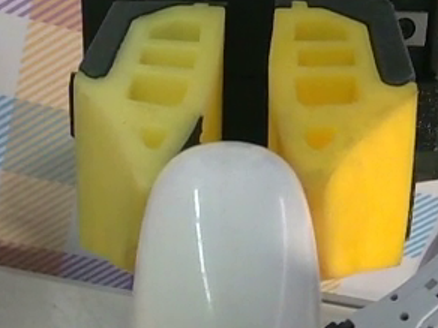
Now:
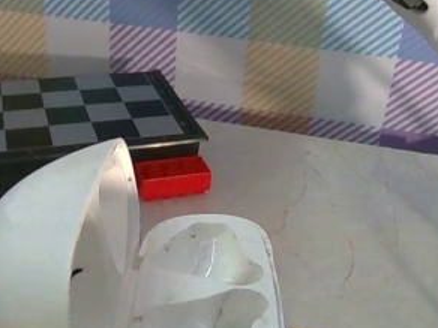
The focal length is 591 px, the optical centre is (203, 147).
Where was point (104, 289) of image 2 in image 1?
out of view
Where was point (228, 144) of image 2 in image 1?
out of view
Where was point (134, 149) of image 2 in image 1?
out of view
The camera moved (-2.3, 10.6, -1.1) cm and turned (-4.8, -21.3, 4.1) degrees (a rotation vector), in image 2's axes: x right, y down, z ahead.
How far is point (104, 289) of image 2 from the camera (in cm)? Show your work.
Same point in image 1: out of view, so can't triangulate
Depth by eye ≈ 7.4 cm
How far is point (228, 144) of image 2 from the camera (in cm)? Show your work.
Same point in image 1: out of view, so can't triangulate
Depth by eye ≈ 62.9 cm
